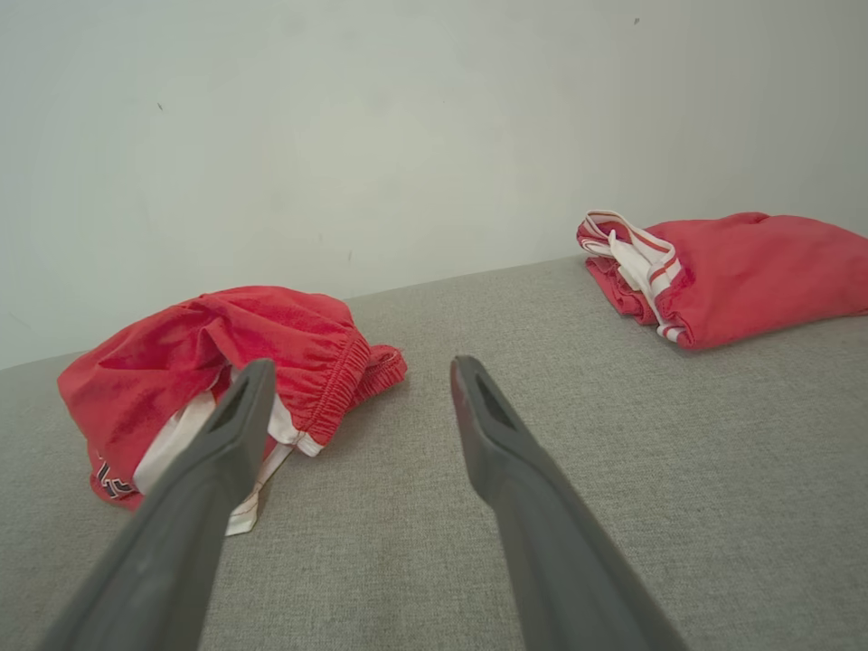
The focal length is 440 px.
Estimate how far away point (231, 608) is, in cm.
19.7
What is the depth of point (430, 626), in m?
0.173
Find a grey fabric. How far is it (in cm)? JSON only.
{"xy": [753, 455], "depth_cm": 19.9}
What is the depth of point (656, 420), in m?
0.227
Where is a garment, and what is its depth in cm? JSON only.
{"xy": [143, 387], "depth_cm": 21.7}
